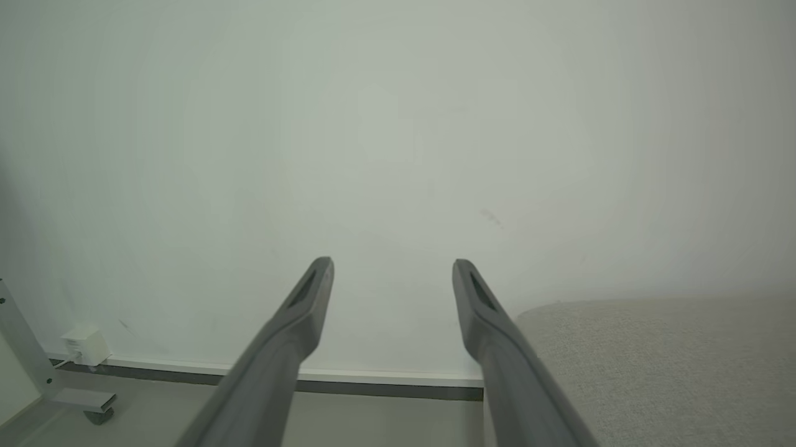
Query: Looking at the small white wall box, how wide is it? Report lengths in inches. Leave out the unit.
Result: 3.9
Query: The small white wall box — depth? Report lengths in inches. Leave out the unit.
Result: 30.4
